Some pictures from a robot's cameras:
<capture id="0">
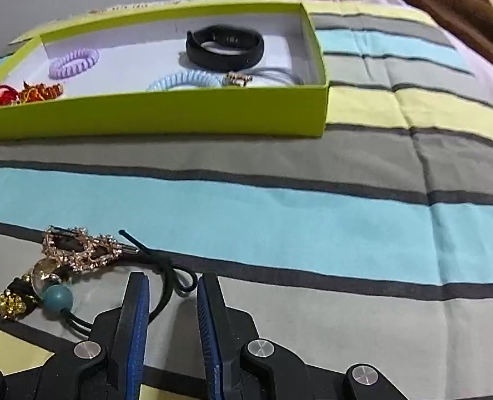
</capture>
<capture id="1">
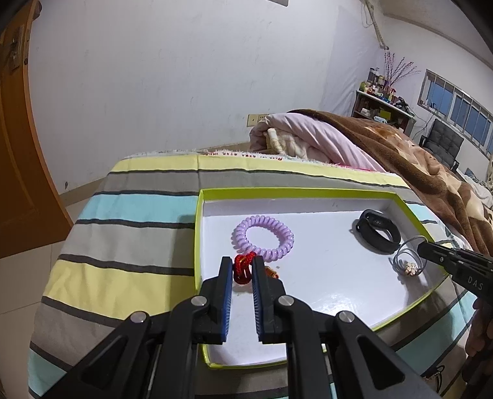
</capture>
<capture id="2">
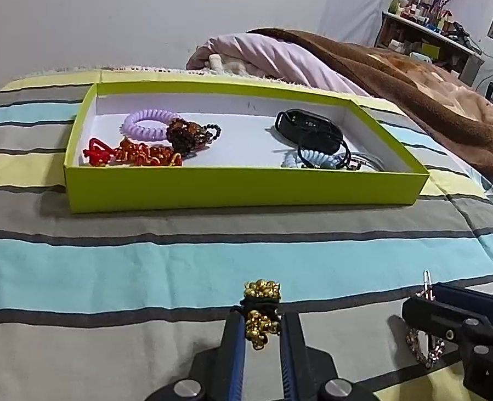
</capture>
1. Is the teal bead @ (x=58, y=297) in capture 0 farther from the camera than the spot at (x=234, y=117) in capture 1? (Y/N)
N.
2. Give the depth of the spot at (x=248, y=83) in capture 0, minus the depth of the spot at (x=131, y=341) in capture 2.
0.096m.
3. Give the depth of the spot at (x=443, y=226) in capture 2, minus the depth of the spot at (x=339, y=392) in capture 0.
0.190m.
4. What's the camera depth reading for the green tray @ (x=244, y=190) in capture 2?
0.217m.
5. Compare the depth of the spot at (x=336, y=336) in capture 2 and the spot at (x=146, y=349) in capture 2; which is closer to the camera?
The spot at (x=146, y=349) in capture 2.
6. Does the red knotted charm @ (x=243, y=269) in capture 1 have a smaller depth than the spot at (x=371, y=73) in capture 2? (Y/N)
Y.
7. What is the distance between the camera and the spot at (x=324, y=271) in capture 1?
0.164m.
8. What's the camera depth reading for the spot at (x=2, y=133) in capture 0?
0.208m.
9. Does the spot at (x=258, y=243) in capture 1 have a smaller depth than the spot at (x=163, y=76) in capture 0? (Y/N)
Y.
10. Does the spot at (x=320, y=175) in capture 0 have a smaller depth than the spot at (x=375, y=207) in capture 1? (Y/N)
Y.
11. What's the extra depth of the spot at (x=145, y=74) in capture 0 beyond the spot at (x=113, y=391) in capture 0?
0.192m.
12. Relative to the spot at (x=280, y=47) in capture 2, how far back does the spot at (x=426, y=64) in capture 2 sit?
0.618m.
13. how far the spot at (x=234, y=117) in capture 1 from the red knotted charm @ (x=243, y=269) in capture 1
1.274m.
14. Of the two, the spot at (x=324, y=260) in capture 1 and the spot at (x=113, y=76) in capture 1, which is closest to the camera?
The spot at (x=324, y=260) in capture 1.
